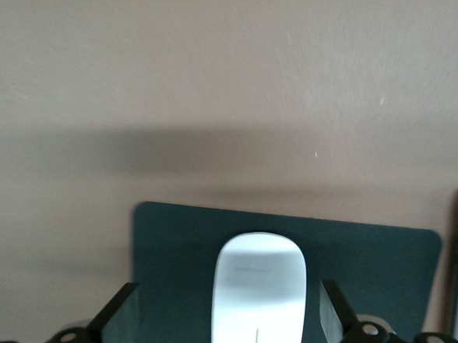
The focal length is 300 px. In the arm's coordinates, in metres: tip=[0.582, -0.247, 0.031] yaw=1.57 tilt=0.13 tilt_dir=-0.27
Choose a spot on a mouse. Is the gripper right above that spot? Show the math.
Mouse: at (258, 298)
Going straight down, the gripper lands at: (236, 263)
Offset right in the image ≈ 0.013 m
Offset up in the image ≈ -0.023 m
Image right, in the arm's axes = (cos(yaw), sin(yaw)) = (cos(1.57), sin(1.57)) = (0.001, 1.000)
Image up, in the arm's axes = (-sin(yaw), cos(yaw)) = (-1.000, 0.001)
Move = offset right * image right + offset up * image up = 0.013 * (0.001, 1.000) + (-0.023) * (-1.000, 0.001) = (0.023, 0.013) m
Target = tip + move = (0.582, -0.247) + (0.023, 0.013) = (0.605, -0.234) m
Distance to move = sqrt(0.023^2 + 0.013^2) = 0.026 m
Lined up (within 0.02 m)? 0.026 >= 0.02, so no
